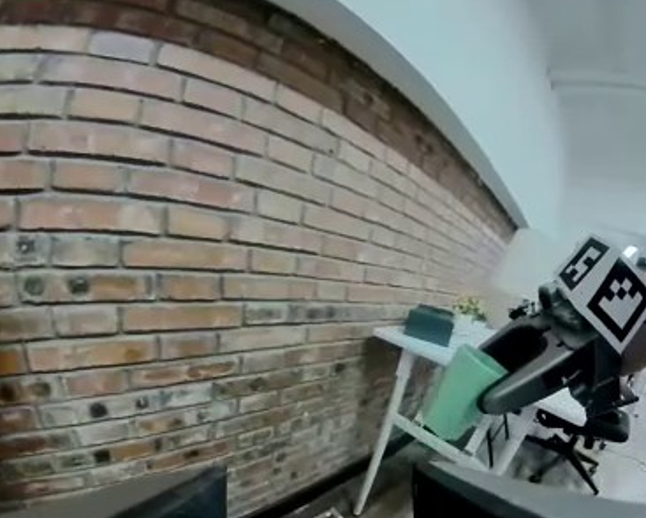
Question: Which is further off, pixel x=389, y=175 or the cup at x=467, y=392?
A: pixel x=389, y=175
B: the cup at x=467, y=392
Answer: A

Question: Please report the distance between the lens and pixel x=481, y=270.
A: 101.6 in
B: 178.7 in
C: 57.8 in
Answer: C

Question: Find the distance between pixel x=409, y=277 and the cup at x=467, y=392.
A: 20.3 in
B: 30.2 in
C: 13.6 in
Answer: B

